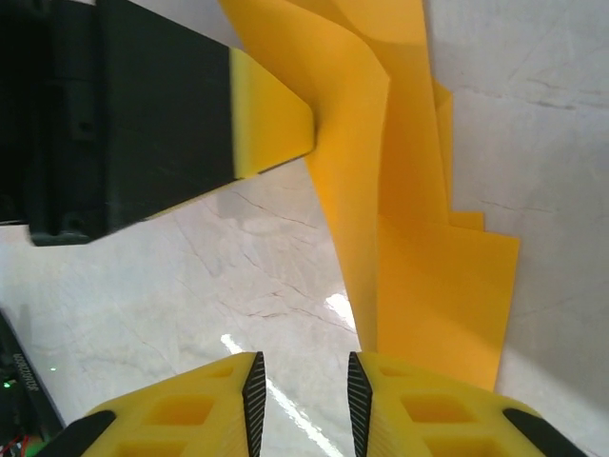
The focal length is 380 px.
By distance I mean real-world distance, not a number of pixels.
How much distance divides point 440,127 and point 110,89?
8.8cm

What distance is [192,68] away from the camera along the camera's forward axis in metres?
0.095

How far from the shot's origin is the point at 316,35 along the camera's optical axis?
12.2cm

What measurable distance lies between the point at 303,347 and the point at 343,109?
0.089 meters

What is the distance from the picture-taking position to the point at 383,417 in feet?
0.198

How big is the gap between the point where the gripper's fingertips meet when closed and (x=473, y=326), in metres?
0.051

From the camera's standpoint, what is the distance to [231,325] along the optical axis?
0.558 ft

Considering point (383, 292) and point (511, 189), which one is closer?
point (511, 189)

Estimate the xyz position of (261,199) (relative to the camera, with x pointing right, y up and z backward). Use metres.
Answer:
(-0.016, 0.012, -0.153)

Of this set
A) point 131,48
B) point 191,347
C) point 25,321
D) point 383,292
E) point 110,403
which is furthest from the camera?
point 25,321

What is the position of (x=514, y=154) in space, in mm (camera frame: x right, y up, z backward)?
(56, 20, -98)

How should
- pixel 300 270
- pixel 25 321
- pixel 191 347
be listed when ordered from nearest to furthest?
pixel 300 270
pixel 191 347
pixel 25 321

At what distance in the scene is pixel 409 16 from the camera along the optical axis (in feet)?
0.358

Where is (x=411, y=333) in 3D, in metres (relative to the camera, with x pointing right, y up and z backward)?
(0.036, -0.033, -0.119)

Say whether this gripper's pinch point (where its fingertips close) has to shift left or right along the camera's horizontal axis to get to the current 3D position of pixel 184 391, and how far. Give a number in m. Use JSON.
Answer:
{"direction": "left", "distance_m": 0.023}

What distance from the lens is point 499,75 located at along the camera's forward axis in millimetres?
98

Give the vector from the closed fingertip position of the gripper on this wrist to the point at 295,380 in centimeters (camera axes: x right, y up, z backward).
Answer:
(-0.3, -2.5, -5.7)

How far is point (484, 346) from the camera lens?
0.106 meters

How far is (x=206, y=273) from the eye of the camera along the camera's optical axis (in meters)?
0.177

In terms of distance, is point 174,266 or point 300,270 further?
point 174,266

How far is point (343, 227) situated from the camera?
0.129m

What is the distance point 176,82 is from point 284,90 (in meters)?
0.033

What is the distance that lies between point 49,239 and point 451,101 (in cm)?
11.5

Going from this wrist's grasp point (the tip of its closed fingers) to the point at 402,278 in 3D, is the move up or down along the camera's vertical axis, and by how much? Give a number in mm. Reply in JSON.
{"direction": "up", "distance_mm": 20}

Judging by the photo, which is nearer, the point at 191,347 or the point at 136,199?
the point at 136,199

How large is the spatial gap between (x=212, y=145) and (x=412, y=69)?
0.207 feet

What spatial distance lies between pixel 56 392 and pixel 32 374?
48 mm
